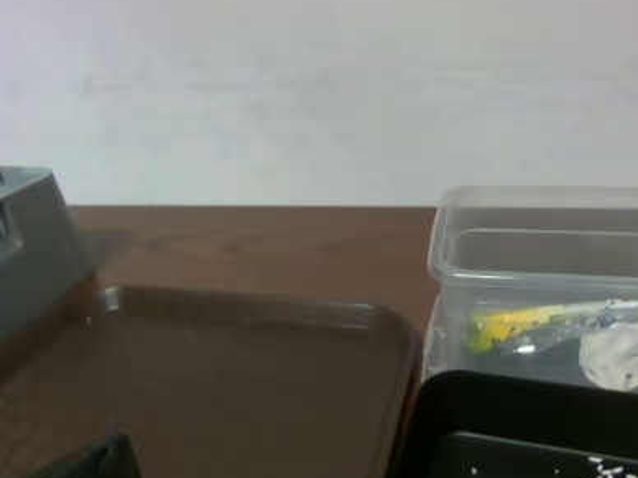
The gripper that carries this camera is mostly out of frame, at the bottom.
the brown tray seen at (250, 385) depth (from camera):
14 inches
the brown tray seen at (250, 385) horizontal offset from tool tip:
4 inches to the left
